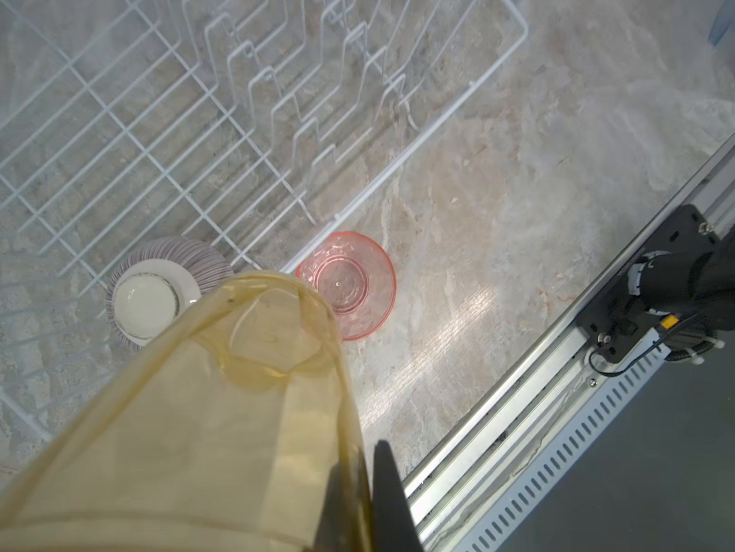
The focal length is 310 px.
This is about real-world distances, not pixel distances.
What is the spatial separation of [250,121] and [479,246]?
28.5 cm

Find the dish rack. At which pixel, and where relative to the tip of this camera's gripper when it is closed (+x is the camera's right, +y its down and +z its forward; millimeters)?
(258,120), offset (-114, -209, 238)

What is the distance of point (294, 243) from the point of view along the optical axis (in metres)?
0.335

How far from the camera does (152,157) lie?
0.315 metres

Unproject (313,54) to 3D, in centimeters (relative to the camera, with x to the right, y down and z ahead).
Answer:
(-6.0, -22.4, 33.9)

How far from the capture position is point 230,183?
326 mm

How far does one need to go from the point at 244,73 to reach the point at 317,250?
191 millimetres

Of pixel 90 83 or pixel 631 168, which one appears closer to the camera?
pixel 90 83

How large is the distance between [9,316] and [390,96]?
1.469ft

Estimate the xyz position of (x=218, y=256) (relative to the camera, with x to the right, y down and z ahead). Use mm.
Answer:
(-143, -17, 290)

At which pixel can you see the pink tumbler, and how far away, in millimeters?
(347, 284), 341 millimeters

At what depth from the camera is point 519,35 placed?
37.1 centimetres

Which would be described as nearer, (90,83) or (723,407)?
(90,83)

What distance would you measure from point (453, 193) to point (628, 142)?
22.8 cm

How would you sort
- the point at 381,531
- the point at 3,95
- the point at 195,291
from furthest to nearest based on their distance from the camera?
the point at 3,95 → the point at 195,291 → the point at 381,531

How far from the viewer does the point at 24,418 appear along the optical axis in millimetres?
296

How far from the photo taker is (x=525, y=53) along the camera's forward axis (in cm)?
37.1

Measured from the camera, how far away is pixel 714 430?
1.311ft

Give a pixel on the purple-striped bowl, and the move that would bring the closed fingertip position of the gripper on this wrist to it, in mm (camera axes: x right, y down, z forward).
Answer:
[163, 291], offset (-157, -42, 145)

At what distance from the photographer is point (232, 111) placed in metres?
0.327

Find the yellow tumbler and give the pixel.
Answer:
[210,420]
